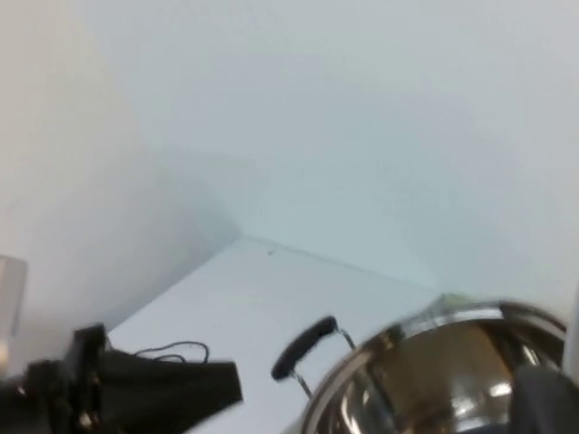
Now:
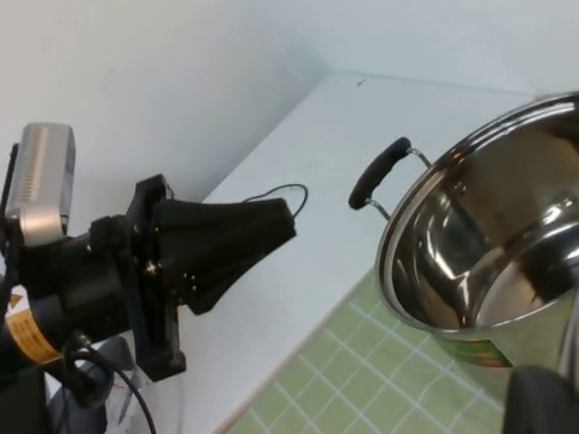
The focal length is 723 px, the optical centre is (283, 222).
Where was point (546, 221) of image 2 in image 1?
[458, 412]
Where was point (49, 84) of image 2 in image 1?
out of view
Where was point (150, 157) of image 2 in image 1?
[40, 294]
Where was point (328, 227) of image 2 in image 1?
hidden
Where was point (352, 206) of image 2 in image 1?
[274, 376]
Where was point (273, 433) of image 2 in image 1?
out of view
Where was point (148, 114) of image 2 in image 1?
[48, 250]
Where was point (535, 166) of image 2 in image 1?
[453, 358]
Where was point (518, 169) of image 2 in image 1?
[438, 358]
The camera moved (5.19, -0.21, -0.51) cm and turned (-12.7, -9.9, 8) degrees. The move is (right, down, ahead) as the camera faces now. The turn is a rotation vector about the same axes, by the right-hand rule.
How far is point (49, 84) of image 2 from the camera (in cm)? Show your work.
In image 1: out of view, so can't triangulate
Depth ≈ 134.5 cm
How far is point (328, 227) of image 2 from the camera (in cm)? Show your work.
In image 1: hidden, so can't triangulate
Depth ≈ 98.9 cm
